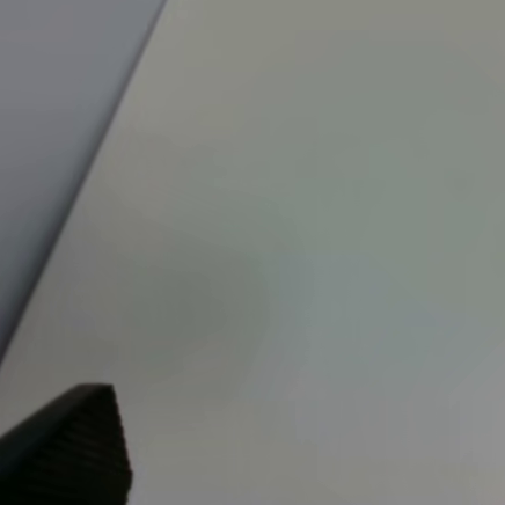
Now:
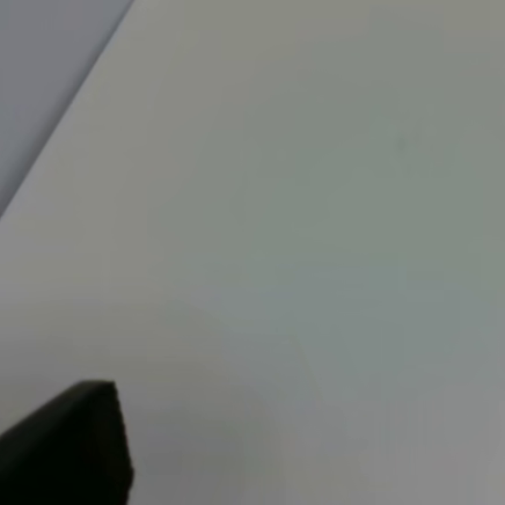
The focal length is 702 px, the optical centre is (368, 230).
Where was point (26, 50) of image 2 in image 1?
[53, 95]
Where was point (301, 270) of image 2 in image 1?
[360, 365]
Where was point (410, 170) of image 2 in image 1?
[477, 236]
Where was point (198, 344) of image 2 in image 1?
[254, 456]
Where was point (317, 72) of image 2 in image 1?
[373, 101]
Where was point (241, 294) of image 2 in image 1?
[296, 395]
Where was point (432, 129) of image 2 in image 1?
[502, 180]
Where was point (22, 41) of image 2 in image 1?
[48, 86]
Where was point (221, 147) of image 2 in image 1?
[270, 203]
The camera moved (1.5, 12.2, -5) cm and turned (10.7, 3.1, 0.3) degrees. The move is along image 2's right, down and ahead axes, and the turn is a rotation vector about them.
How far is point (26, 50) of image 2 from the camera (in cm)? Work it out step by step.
Same point in image 1: (53, 95)
Lens distortion: small
Without the rotation = (53, 95) rotated by (-10.7, -3.1, -0.3) degrees = (12, 228)
Parallax in y = 228 - 50 = 178 px
Pixels from centre = 228 - 230 = -2 px
Depth = (focal length × move down - pixels from centre × move ahead) / parallax = (702 × 12.2 - (-2) × (-5)) / 178 = (8564.4 - 10) / 178 = 8554.4 / 178 = 48.1 cm
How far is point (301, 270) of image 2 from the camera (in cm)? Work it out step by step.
Same point in image 1: (360, 365)
Lens distortion: small
Without the rotation = (360, 365) rotated by (-10.7, -3.1, -0.3) degrees = (321, 508)
Parallax in y = 508 - 270 = 238 px
Pixels from centre = 508 - 230 = 278 px
Depth = (focal length × move down - pixels from centre × move ahead) / parallax = (702 × 12.2 - 278 × (-5)) / 238 = (8564.4 - (-1390)) / 238 = 9954.4 / 238 = 41.8 cm
